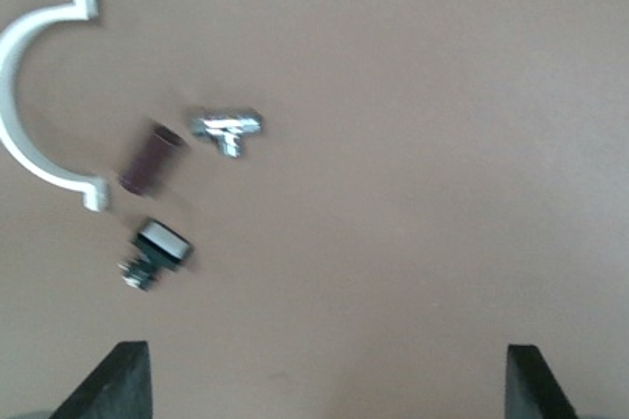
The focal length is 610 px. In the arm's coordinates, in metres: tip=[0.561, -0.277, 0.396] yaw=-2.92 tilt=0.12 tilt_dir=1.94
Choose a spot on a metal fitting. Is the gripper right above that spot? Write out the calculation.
Metal fitting: pixel (224, 126)
Going straight down, the gripper lands at: (346, 130)
Gap right in the image ≈ -0.108 m
Gap up in the image ≈ 0.009 m
Image right, in the arm's axes = (cos(yaw), sin(yaw)) = (cos(-2.92), sin(-2.92)) = (-0.976, -0.220)
Image up, in the arm's axes = (-sin(yaw), cos(yaw)) = (0.220, -0.976)
Move = gap right × image right + gap up × image up = -0.108 × (-0.976, -0.220) + 0.009 × (0.220, -0.976) = (0.107, 0.015) m
New position = tip + move = (0.561, -0.277) + (0.107, 0.015) = (0.668, -0.262) m
Distance to move = √(0.107² + 0.015²) = 0.108 m
Lined up (within 0.02 m)? 0.108 ≥ 0.02, so no
